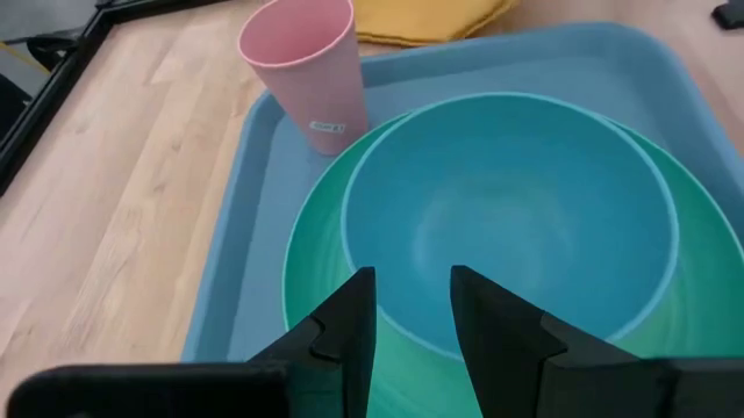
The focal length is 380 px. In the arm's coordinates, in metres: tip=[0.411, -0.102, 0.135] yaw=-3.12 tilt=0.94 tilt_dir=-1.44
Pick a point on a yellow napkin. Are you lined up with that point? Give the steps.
Yellow napkin: at (396, 22)
Going straight down, the gripper lands at: (422, 334)
Error right in the picture ≈ -0.005 m
Error up in the picture ≈ 0.358 m
Picture right, in the arm's axes = (cos(yaw), sin(yaw)) = (cos(-3.12), sin(-3.12)) = (-1.000, -0.022)
Picture up, in the arm's axes = (-sin(yaw), cos(yaw)) = (0.022, -1.000)
Move = error right * picture right + error up * picture up = -0.005 * (-1.000, -0.022) + 0.358 * (0.022, -1.000) = (0.013, -0.358) m
Goal = tip + move = (0.411, -0.102) + (0.013, -0.358) = (0.424, -0.460) m
Distance to move = sqrt(0.013^2 + (-0.358)^2) = 0.358 m
Lined up (within 0.02 m)? 0.358 >= 0.02, so no
